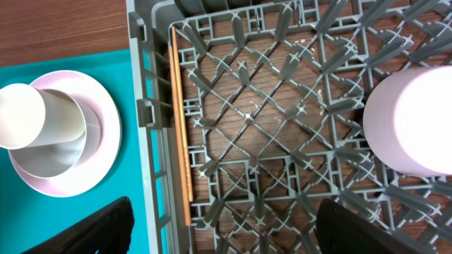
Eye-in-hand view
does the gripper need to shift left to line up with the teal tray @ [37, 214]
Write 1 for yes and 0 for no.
1
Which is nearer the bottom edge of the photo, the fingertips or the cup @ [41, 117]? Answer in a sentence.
The fingertips are nearer the bottom of the photo than the cup @ [41, 117].
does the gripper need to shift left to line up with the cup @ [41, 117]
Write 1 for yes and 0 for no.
1
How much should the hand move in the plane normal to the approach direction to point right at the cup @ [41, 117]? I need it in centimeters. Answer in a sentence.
To center the cup @ [41, 117] on the tool axis, the gripper moves 20.8 centimeters left and 2.7 centimeters down.
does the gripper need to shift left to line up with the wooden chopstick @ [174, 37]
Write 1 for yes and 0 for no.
1
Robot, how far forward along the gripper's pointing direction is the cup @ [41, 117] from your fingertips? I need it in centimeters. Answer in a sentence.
The along-axis distance from the fingertips to the cup @ [41, 117] works out to 16.5 centimeters.
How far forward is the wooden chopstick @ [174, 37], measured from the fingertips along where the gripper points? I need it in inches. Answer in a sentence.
The forward offset of the wooden chopstick @ [174, 37] from the gripper's fingertips along the gripper's axis is 10.4 inches.
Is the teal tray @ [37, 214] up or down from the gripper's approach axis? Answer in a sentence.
To aim directly at the teal tray @ [37, 214], the end effector must shift, in its own frame, down.
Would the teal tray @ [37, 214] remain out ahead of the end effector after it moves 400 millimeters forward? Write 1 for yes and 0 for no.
0
